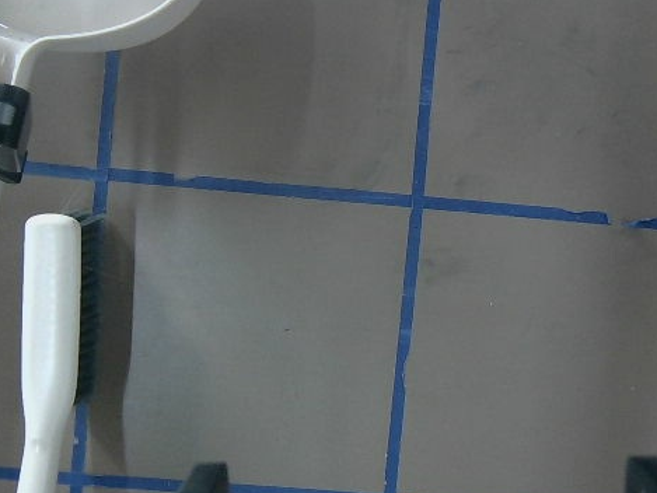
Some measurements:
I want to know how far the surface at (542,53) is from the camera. It's about 49.4 cm away.
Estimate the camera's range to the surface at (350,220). Around 50.6 cm.
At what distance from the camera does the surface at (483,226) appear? It's roughly 50.2 cm from the lens.
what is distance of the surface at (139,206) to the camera Looks like 51.2 cm.
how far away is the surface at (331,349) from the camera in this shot The surface at (331,349) sits about 51.1 cm away.
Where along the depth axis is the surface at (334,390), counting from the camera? It's roughly 51.3 cm from the lens.
